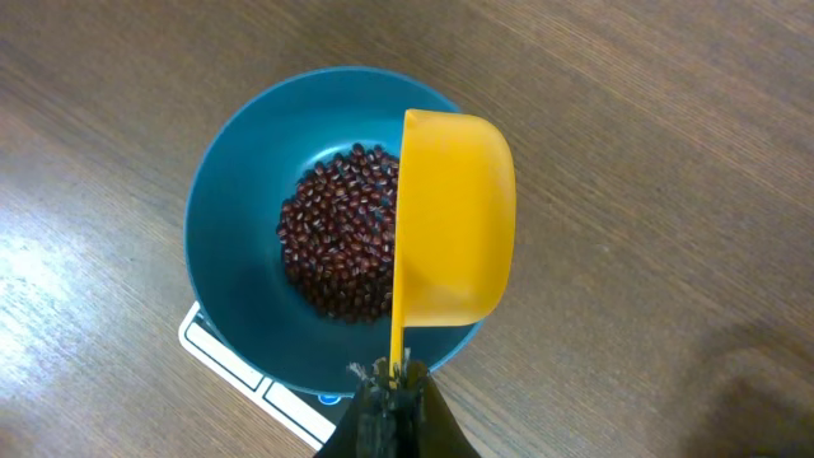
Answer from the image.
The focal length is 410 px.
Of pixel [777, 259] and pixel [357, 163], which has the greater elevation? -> Pixel [357, 163] is higher.
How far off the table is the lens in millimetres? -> The camera is at 308mm.
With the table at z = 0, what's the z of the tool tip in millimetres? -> The drop is 211mm.
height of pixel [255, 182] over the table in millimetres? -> It's 63mm up.
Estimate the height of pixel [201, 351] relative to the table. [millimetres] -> It's 15mm up.
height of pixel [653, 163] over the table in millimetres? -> It's 0mm up.
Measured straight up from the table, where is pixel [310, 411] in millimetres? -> It's 17mm up.
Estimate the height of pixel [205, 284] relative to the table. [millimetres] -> Its height is 96mm.
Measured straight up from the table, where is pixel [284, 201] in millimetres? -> Its height is 43mm.
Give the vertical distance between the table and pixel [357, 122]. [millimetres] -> It's 63mm up.
